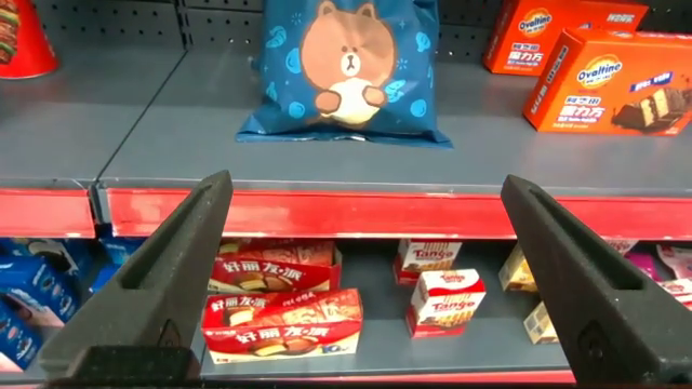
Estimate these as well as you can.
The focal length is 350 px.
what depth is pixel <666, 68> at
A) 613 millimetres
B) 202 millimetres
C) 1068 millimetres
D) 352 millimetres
D

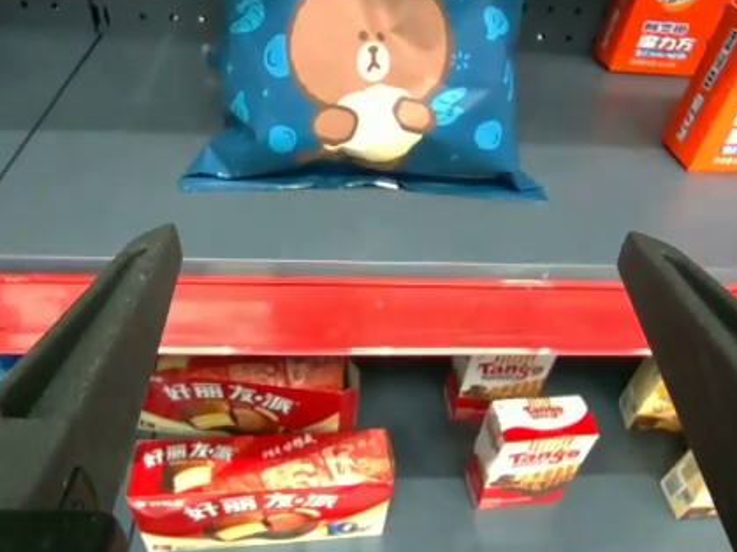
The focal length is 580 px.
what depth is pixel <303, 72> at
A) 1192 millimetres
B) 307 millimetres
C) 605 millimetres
B

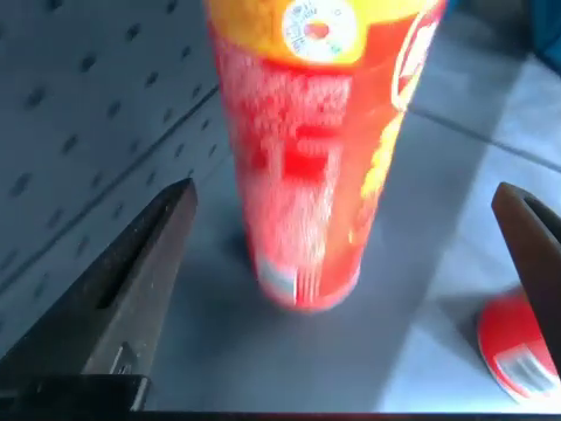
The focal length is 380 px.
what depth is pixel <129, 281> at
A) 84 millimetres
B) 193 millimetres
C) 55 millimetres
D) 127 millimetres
A

